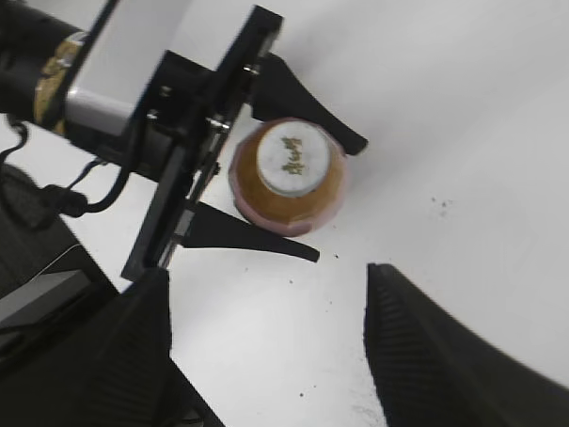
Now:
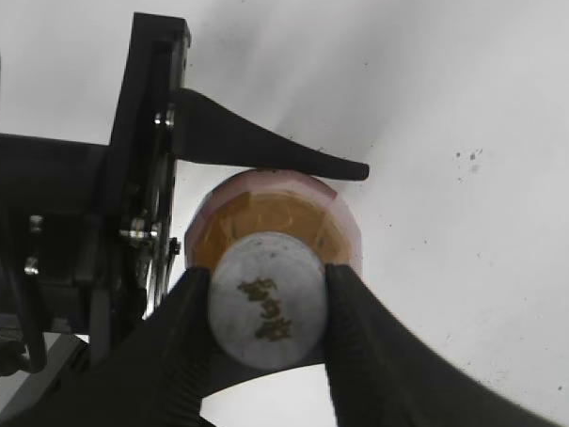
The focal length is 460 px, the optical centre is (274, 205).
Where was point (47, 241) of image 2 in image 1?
[168, 102]
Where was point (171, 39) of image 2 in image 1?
[271, 27]
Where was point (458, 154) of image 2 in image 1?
[433, 199]
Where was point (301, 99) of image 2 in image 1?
hidden
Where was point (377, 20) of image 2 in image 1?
[401, 85]
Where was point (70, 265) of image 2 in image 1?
[176, 120]
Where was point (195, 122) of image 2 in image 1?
[270, 75]
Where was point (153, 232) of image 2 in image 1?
[225, 126]
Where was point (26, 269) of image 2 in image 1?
[148, 115]
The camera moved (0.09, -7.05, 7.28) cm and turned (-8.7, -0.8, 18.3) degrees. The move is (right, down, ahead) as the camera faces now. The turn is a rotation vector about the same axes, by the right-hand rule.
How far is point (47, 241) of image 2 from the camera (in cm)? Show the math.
In image 1: (168, 102)
Lens distortion: small
Without the rotation = (168, 102) rotated by (8.7, 0.8, -18.3) degrees = (131, 67)
Shift in y = 67 - 241 = -174 px
Pixels from centre = 67 - 205 = -138 px
Depth = (focal length * move down - pixels from centre * move ahead) / shift = (460 * (-7.05) - (-138) * 7.28) / (-174) = (-3243 - (-1004.64)) / (-174) = -2238.36 / (-174) = 12.9 cm
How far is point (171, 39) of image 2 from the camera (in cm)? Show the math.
In image 1: (271, 27)
Lens distortion: small
Without the rotation = (271, 27) rotated by (8.7, 0.8, -18.3) degrees = (206, -48)
Shift in y = -48 - 39 = -87 px
Pixels from centre = -48 - 205 = -253 px
Depth = (focal length * move down - pixels from centre * move ahead) / shift = (460 * (-7.05) - (-253) * 7.28) / (-87) = (-3243 - (-1841.84)) / (-87) = -1401.16 / (-87) = 16.1 cm
